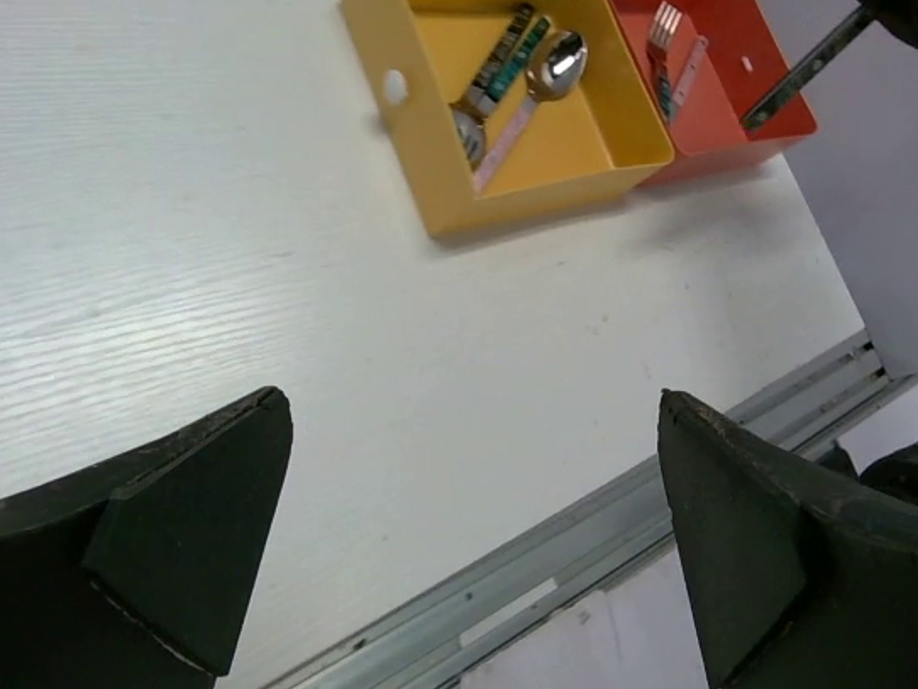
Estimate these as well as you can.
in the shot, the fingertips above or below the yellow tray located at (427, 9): below
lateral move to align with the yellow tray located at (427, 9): left 49 mm
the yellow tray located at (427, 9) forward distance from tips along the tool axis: 418 mm
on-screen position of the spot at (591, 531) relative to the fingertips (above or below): below
